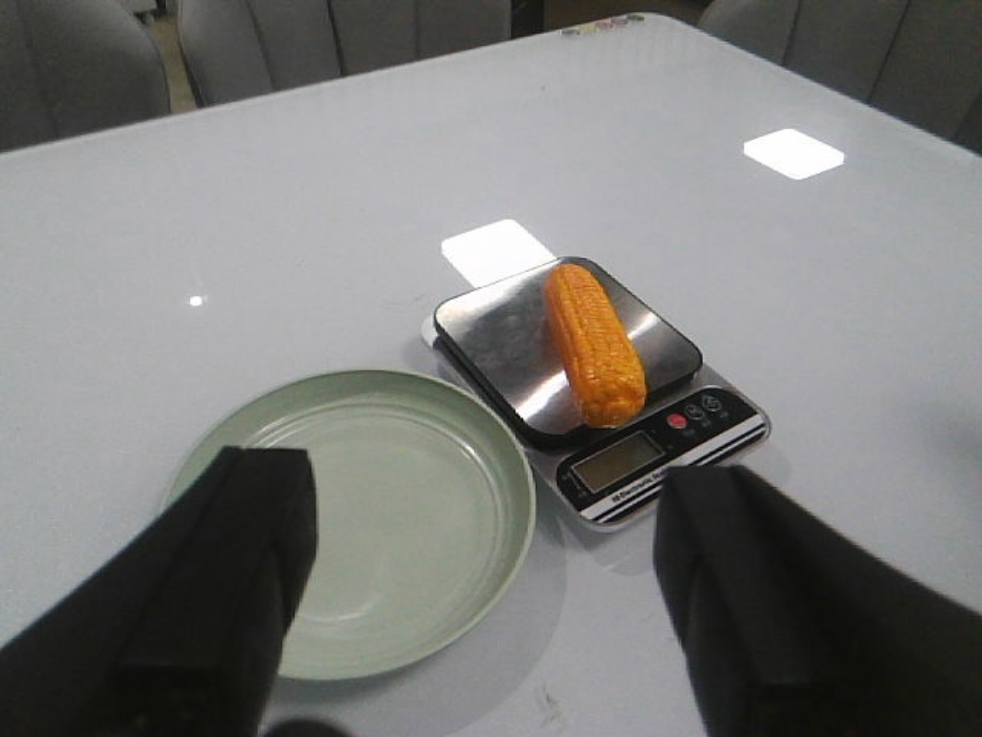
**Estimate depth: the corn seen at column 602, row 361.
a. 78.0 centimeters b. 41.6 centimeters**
b

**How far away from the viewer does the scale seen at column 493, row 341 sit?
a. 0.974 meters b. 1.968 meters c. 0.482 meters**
c

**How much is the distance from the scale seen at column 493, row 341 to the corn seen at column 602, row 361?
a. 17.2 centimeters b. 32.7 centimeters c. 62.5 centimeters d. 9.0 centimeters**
d

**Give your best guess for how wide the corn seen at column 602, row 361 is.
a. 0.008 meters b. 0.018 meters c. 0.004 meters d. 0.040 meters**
d

